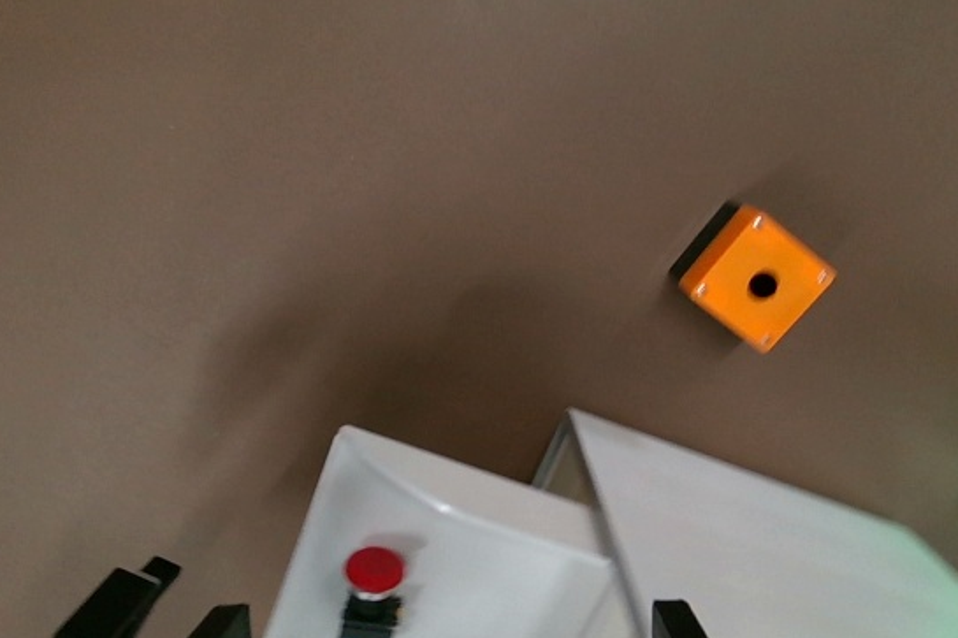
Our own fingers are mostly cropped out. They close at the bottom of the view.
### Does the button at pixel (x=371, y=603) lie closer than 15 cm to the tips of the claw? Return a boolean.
false

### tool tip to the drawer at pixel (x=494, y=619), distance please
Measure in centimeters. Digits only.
32.0

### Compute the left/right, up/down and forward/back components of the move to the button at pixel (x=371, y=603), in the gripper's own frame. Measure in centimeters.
left: 6.9, down: 12.8, forward: 26.9

